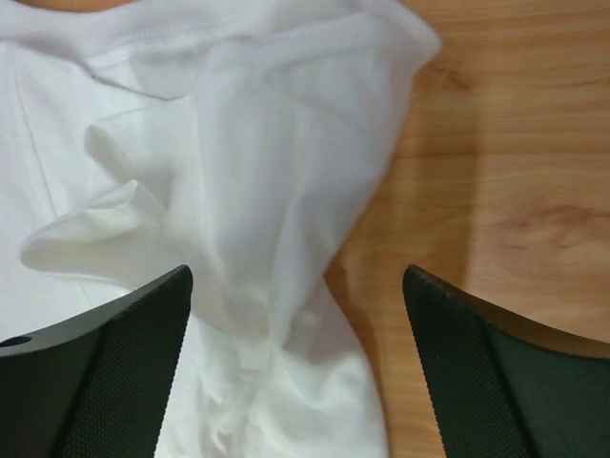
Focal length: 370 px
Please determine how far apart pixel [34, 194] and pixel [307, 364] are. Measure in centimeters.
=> It's about 17.8 cm.
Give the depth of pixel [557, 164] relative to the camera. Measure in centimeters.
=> It's roughly 14.3 cm from the lens.
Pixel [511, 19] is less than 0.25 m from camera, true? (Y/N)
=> Y.
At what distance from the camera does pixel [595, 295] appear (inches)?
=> About 5.8 in from the camera.
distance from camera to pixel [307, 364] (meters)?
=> The camera is 0.157 m from pixel [307, 364].
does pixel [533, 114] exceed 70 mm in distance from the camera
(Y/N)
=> Y.
